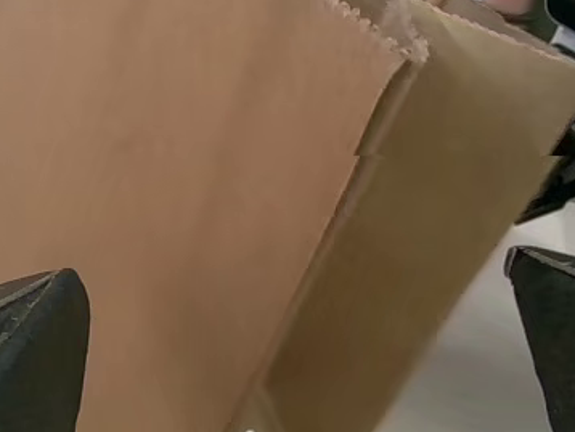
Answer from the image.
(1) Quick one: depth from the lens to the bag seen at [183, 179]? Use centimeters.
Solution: 12.3 cm from the camera.
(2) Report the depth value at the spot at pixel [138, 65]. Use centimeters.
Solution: The camera is 13.1 cm from the spot at pixel [138, 65].
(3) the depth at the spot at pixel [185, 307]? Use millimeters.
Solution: 122 mm from the camera.
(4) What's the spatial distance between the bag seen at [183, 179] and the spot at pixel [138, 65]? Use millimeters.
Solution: About 28 mm, straight-line.
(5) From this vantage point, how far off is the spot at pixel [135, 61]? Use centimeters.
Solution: Roughly 13.2 cm from the viewpoint.
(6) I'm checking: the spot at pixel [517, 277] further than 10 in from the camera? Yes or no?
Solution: No
